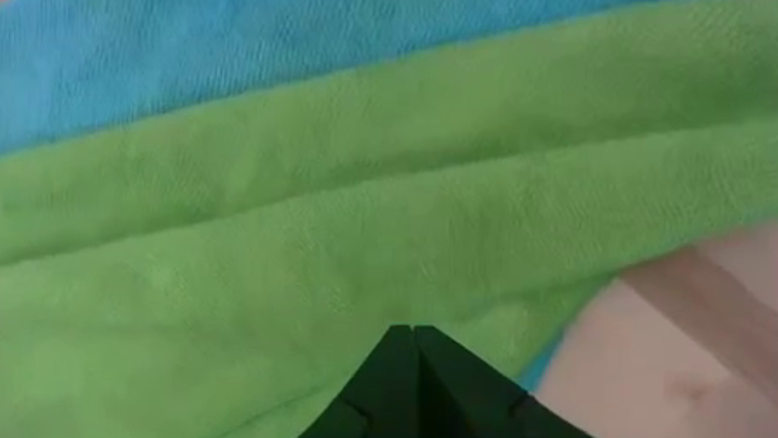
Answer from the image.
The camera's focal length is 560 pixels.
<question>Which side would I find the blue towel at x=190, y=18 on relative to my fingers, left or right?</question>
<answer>left</answer>
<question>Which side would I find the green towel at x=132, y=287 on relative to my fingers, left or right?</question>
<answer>left</answer>
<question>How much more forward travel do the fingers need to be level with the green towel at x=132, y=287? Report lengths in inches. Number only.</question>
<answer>3.4</answer>
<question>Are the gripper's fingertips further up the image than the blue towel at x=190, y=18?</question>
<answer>no</answer>
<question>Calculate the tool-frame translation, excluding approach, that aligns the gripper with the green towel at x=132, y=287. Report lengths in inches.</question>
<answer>left 3.5, down 1.1</answer>
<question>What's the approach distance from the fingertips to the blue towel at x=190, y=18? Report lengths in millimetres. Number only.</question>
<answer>119</answer>
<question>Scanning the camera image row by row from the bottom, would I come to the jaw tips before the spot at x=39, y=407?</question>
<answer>no</answer>
